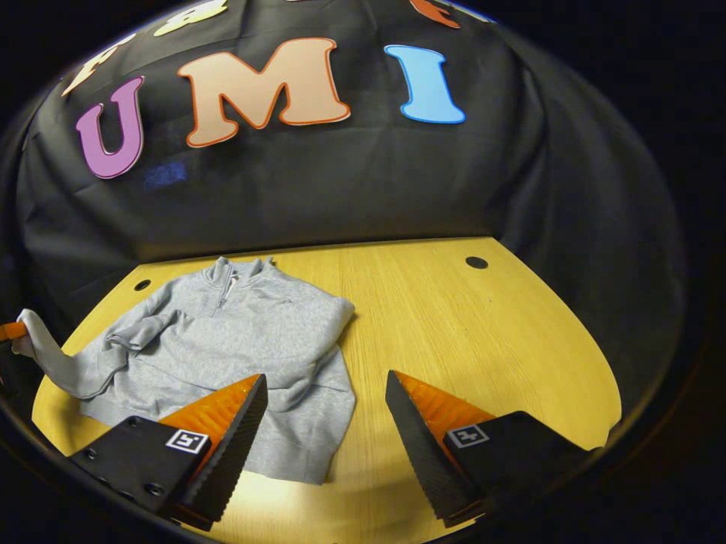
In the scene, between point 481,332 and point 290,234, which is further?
point 290,234

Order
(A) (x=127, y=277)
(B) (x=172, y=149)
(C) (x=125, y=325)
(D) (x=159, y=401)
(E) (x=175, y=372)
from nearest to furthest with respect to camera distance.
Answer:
(D) (x=159, y=401), (E) (x=175, y=372), (C) (x=125, y=325), (B) (x=172, y=149), (A) (x=127, y=277)

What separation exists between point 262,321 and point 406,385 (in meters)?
0.28

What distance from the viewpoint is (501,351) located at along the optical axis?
31.6 cm

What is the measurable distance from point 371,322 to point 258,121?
528mm

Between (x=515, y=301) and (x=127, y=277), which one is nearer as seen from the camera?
(x=515, y=301)

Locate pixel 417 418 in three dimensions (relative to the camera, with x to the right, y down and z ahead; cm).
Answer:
(2.8, 7.6, 9.2)

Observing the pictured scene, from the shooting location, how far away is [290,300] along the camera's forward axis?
383 mm

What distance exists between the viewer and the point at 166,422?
0.06 metres

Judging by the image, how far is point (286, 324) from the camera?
1.057ft

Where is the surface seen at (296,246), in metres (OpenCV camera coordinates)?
(-0.173, -0.077, 0.622)

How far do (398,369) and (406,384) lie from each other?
0.627 ft

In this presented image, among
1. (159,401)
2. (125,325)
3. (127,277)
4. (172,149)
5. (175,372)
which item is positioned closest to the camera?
(159,401)

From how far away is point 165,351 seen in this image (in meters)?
0.28

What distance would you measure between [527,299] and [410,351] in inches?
11.86

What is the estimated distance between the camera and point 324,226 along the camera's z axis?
58.4 centimetres

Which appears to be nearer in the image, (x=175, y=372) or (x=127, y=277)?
(x=175, y=372)

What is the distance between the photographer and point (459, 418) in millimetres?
86

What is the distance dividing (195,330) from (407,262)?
466mm

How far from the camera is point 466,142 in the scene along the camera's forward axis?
19.72 inches

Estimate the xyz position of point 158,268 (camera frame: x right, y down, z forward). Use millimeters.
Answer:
(-609, -17, 541)

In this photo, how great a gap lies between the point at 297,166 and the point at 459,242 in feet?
1.56

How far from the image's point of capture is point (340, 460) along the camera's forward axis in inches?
7.20
